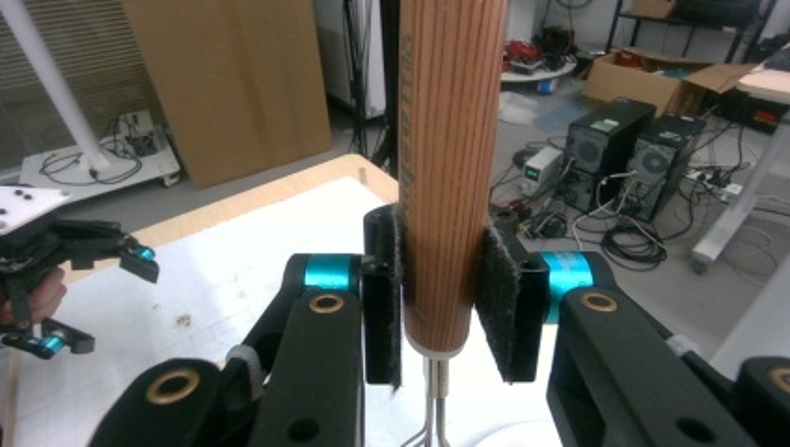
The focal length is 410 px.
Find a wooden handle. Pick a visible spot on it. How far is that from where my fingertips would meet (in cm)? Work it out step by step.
Where the fingertips would meet: pixel (428, 246), depth ≈ 11.2 cm
Wooden handle: pixel (451, 28), depth ≈ 7.0 cm
Forward = object depth - fingertip depth = 7.0 - 11.2 = -4.2 cm
Right of the fingertips ≈ 0.1 cm
Down from the fingertips ≈ -4.0 cm
Total distance = √(forward² + right² + down²) = √((-4.2)² + 0.1² + (-4.0)²) = 5.8 cm
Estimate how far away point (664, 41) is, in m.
2.628
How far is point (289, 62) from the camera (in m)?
1.869
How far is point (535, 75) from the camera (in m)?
2.662
